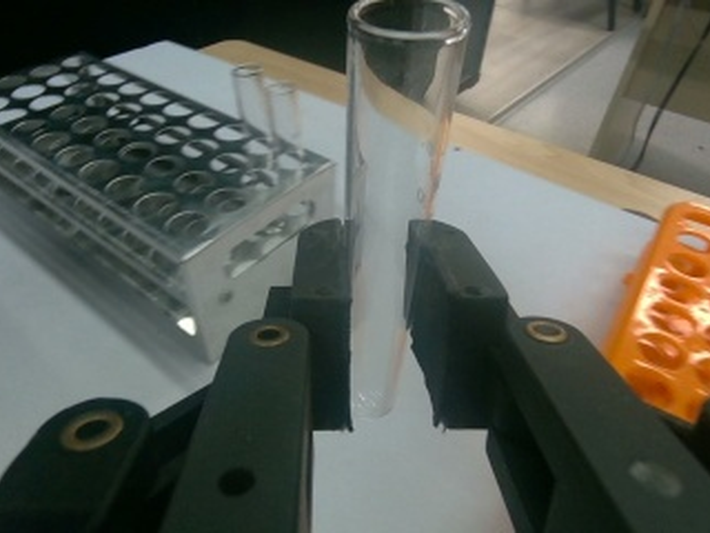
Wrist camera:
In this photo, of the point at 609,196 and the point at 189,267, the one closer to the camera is the point at 189,267.
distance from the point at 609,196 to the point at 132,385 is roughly 38.7cm
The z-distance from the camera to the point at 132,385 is 23.6cm.
